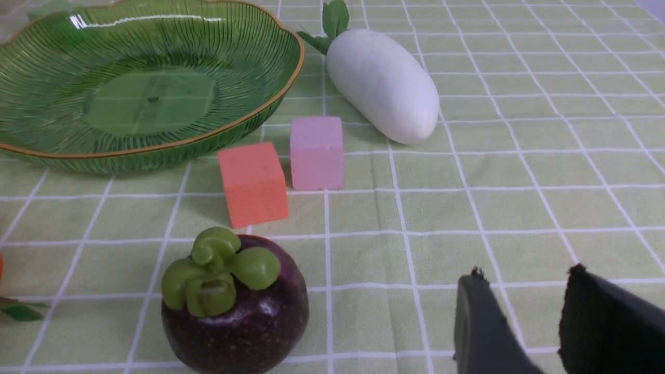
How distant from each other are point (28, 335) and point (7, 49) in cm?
25.6

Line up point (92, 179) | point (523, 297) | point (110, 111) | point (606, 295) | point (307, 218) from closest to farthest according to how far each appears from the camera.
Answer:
1. point (606, 295)
2. point (523, 297)
3. point (307, 218)
4. point (92, 179)
5. point (110, 111)

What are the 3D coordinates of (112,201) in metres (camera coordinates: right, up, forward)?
(-0.148, -0.004, 0.305)

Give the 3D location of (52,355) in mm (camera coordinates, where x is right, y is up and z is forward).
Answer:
(-140, -77, 229)

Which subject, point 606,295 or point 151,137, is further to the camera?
point 151,137

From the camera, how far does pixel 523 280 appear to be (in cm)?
26.4

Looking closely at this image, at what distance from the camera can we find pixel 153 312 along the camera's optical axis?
0.809 ft

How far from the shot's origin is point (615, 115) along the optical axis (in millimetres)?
381

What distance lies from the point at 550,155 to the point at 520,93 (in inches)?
3.26

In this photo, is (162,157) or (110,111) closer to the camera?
(162,157)

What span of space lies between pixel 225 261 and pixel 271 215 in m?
0.095

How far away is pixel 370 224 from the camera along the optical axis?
0.293m

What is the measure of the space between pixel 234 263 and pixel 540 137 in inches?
10.39

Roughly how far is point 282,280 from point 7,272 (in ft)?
0.562

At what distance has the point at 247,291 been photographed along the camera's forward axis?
0.636ft

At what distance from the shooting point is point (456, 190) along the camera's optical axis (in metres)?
0.316

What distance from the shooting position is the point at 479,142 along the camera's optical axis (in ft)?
1.160

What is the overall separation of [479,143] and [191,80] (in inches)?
9.80

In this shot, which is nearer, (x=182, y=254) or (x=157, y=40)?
(x=182, y=254)

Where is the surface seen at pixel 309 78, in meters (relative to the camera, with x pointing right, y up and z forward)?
(-0.029, 0.104, 0.418)

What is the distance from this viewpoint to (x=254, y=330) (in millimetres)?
193

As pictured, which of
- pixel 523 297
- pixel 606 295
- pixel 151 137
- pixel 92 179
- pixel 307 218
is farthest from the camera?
pixel 151 137

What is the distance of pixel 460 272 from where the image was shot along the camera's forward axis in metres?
0.267
